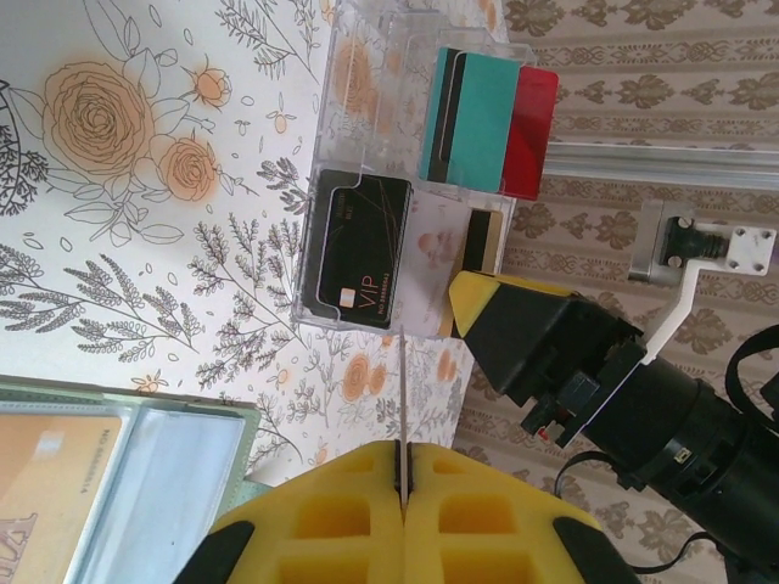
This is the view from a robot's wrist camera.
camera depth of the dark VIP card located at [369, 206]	284 millimeters
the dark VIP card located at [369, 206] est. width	46 millimeters
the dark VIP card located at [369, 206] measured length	88 millimeters
